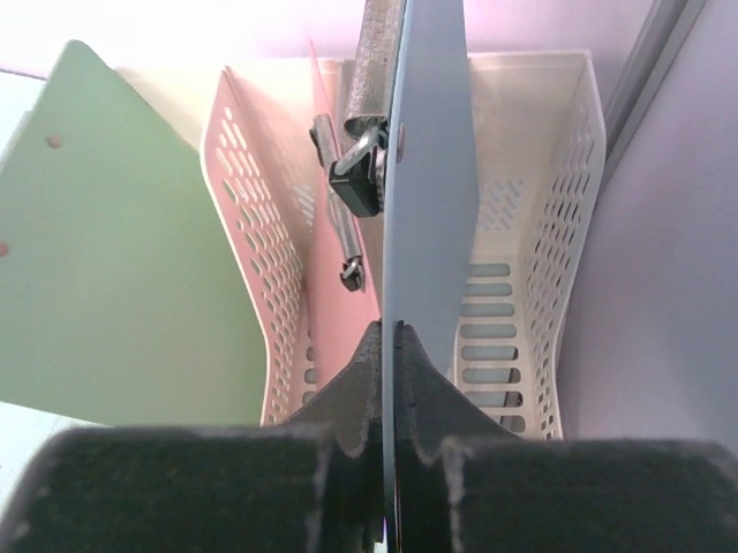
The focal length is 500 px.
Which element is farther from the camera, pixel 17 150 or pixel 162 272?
pixel 162 272

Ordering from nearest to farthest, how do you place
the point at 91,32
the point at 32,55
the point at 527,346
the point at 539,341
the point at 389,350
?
the point at 389,350 → the point at 539,341 → the point at 527,346 → the point at 91,32 → the point at 32,55

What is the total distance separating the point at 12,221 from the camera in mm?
274

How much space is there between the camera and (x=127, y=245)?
34.2 cm

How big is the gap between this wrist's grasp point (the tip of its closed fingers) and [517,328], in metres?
0.388

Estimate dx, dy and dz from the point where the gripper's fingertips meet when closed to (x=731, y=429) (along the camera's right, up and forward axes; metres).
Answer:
(0.139, -0.045, 0.041)

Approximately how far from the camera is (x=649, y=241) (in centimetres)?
33.8

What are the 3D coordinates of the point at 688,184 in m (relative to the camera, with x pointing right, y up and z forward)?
(0.197, 0.056, 0.293)

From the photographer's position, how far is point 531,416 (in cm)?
46.7

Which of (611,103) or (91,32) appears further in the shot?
(91,32)

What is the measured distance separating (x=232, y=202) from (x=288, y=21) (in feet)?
0.922

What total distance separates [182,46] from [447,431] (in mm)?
656

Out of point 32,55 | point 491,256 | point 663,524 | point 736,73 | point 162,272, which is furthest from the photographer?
point 32,55

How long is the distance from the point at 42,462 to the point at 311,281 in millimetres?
495

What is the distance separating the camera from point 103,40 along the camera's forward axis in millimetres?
641

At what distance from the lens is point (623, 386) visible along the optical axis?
0.321m

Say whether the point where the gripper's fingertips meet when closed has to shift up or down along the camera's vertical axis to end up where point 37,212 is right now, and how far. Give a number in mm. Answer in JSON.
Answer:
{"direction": "up", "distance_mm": 53}

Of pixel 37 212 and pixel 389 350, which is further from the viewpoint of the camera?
pixel 37 212

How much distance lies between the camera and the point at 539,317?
17.94 inches

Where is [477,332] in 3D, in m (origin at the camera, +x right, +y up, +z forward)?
(0.114, -0.058, 0.511)

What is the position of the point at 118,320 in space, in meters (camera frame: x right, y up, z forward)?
(-0.162, -0.029, 0.330)

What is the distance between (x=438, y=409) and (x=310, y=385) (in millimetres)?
436

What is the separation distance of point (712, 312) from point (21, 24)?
2.728 feet

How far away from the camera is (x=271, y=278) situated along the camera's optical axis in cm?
42.5

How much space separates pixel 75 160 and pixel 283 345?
9.07 inches

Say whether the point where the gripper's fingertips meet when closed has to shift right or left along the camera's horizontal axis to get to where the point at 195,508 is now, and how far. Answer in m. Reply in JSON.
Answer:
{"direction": "left", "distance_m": 0.017}

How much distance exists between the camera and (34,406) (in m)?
0.277
